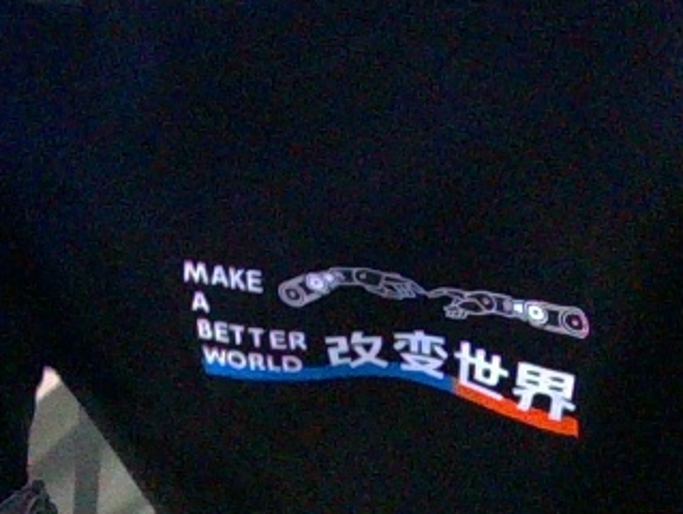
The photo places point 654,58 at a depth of 27 cm.
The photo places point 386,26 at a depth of 29 cm.
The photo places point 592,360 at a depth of 38 cm.
